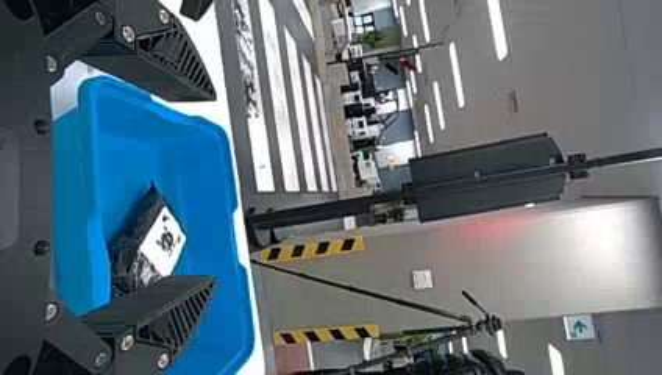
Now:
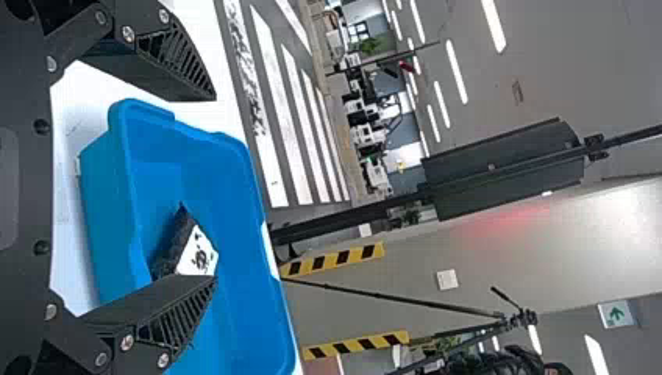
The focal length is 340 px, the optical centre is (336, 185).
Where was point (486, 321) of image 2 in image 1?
[453, 323]
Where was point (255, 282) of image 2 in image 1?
[222, 267]
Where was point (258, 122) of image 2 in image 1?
[252, 104]
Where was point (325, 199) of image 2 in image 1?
[312, 187]
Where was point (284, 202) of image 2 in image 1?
[271, 187]
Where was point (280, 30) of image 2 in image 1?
[284, 12]
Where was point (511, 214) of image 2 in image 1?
[491, 222]
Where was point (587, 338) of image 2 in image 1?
[550, 347]
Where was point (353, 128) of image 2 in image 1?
[348, 120]
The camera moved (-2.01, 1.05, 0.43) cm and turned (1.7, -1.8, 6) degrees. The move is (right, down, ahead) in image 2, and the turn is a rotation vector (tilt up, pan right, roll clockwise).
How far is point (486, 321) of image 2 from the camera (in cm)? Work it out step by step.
Match in image 1: (453, 323)
Lens distortion: small
With the camera's turn undone = (453, 323) rotated by (-1.7, 1.8, -6) degrees = (481, 323)
Parallax in x = 481 − 486 = -5 px, too small to triangulate
Estimated depth ≈ 225.2 cm
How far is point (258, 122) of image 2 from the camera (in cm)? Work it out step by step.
Match in image 1: (252, 104)
Lens distortion: small
With the camera's turn undone = (252, 104) rotated by (-1.7, 1.8, -6) degrees = (256, 124)
Parallax in x = 256 − 258 = -2 px, too small to triangulate
Estimated depth ≈ 289.6 cm
